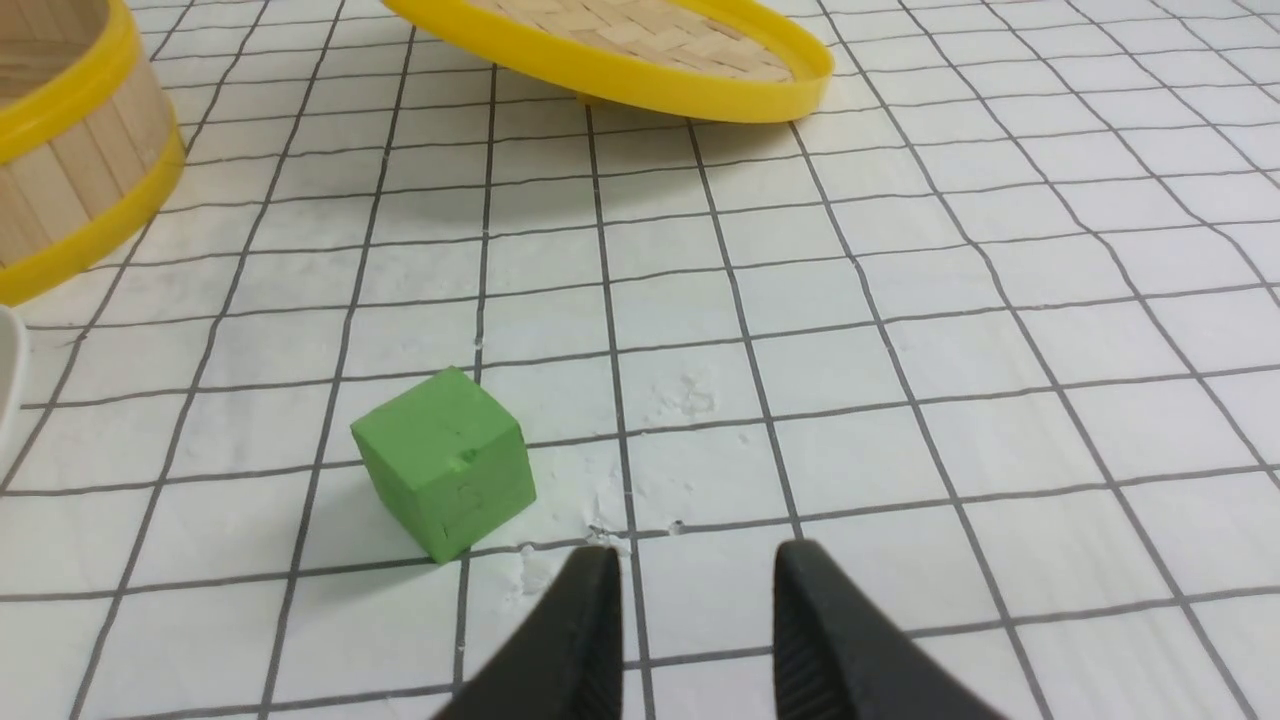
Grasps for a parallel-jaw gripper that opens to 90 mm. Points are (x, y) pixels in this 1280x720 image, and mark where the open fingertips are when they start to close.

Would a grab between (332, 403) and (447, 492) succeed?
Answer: No

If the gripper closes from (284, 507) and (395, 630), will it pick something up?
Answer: No

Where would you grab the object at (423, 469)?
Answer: [[365, 541], [530, 432]]

